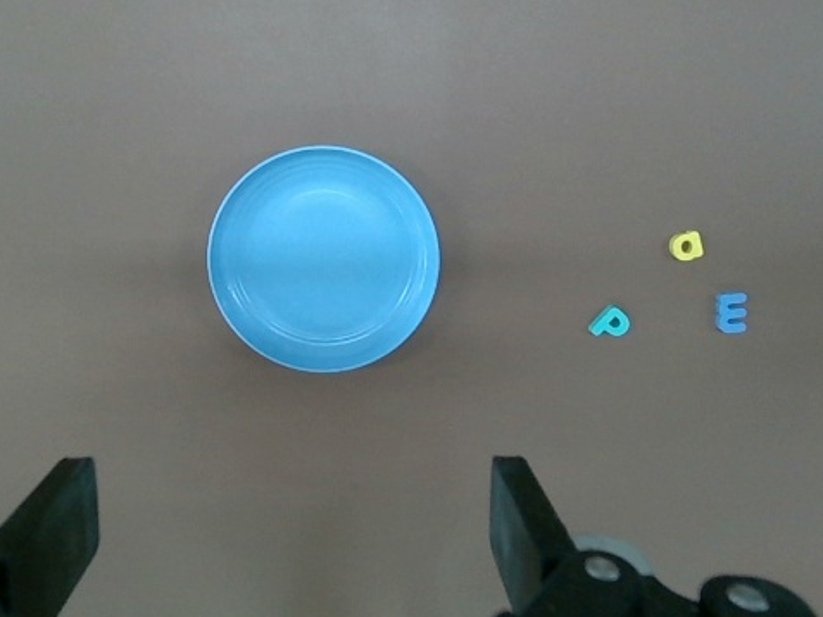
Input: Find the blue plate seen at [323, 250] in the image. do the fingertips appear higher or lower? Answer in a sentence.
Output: In the image, the fingertips appear lower than the blue plate seen at [323, 250].
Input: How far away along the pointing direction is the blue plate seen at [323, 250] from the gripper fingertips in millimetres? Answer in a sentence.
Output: Counting only the direction the gripper points, the blue plate seen at [323, 250] is ahead of the jaw tips by 425 millimetres.
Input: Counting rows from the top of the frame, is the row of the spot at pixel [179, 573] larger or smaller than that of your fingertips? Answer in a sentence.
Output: The row number is larger for the spot at pixel [179, 573].
